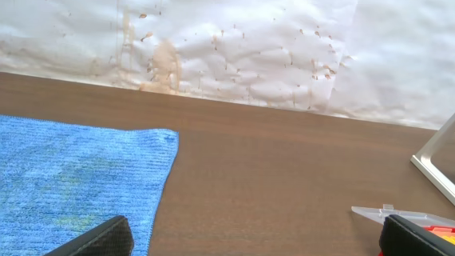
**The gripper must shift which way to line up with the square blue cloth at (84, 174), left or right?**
left

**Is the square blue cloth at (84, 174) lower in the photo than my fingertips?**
no

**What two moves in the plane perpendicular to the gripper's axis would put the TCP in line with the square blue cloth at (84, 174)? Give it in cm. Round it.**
23 left, then 12 down

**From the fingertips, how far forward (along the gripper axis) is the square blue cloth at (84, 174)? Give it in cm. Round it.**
19

